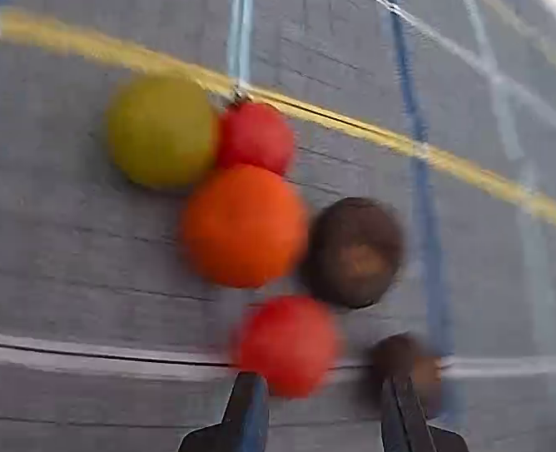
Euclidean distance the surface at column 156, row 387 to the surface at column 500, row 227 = 21.5 centimetres.
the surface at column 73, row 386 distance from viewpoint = 13.3 centimetres.
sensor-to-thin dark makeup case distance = Not found.
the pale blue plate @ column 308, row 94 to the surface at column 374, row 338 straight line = No pale blue plate visible.
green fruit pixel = column 162, row 129
